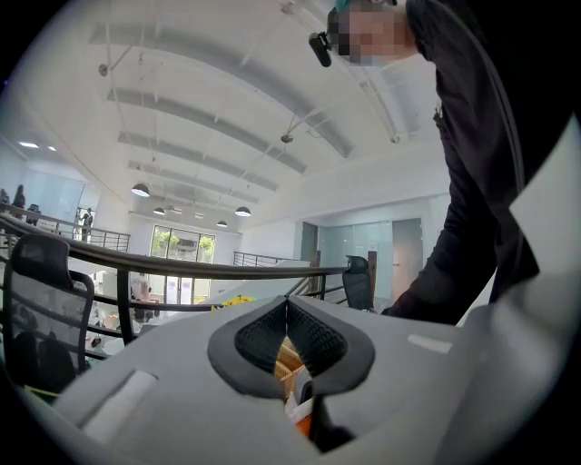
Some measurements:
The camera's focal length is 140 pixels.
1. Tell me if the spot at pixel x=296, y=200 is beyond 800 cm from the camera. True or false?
false
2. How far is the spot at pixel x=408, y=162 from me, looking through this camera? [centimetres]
From where the picture was taken, the spot at pixel x=408, y=162 is about 195 cm away.
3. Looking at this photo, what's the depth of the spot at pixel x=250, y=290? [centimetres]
Measured from the camera, the spot at pixel x=250, y=290 is 213 cm away.
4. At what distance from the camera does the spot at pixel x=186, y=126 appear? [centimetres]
Relative to the camera, the spot at pixel x=186, y=126 sits at a depth of 229 cm.
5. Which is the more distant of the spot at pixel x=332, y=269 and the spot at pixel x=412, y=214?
Of the spot at pixel x=332, y=269 and the spot at pixel x=412, y=214, the more remote from the camera is the spot at pixel x=412, y=214.
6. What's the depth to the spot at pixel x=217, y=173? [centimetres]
Judging by eye, the spot at pixel x=217, y=173 is 412 cm from the camera.
